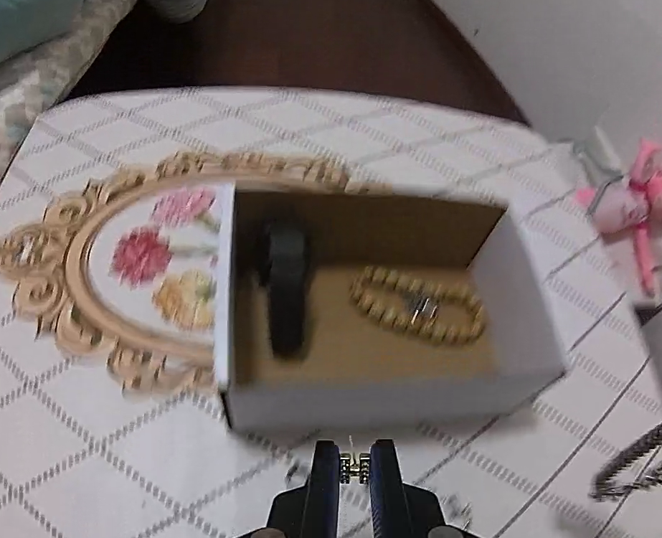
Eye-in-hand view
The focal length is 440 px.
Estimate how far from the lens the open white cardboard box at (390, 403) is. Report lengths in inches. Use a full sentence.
Relative to the camera, the open white cardboard box at (390, 403) sits at a depth of 8.1in.
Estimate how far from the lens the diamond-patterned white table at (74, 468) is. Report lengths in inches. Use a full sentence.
Relative to the camera, the diamond-patterned white table at (74, 468) sits at a depth of 7.8in.
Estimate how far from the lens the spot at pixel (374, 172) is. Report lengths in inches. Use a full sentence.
Relative to the camera, the spot at pixel (374, 172) sits at a depth of 14.7in.
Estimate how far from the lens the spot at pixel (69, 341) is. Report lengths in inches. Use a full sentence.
Relative to the camera, the spot at pixel (69, 341) sits at a depth of 9.5in.
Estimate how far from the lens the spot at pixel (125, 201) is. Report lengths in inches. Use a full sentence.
Relative to the camera, the spot at pixel (125, 201) sits at a depth of 12.4in.
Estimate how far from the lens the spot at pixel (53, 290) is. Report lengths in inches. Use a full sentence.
Relative to the camera, the spot at pixel (53, 290) sits at a depth of 10.2in.
